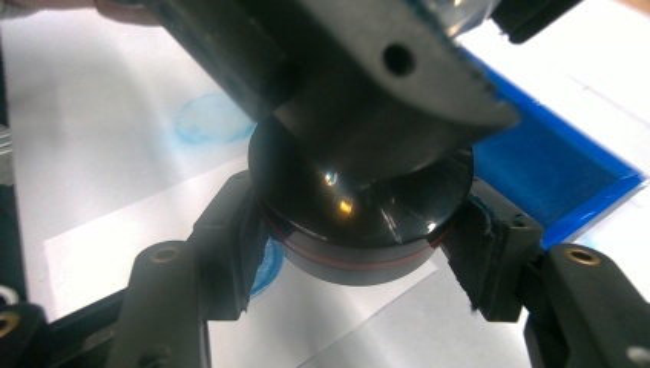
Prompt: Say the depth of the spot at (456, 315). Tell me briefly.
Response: In camera coordinates, the spot at (456, 315) has a depth of 14.0 cm.

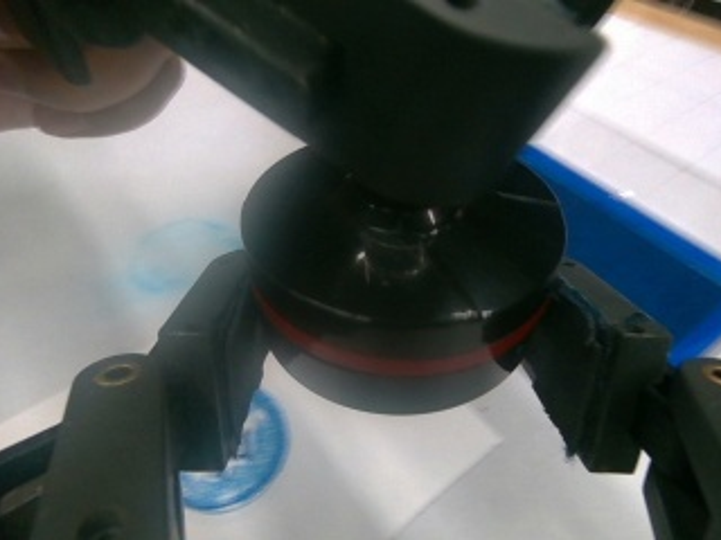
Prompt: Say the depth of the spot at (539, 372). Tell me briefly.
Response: In camera coordinates, the spot at (539, 372) has a depth of 9.0 cm.

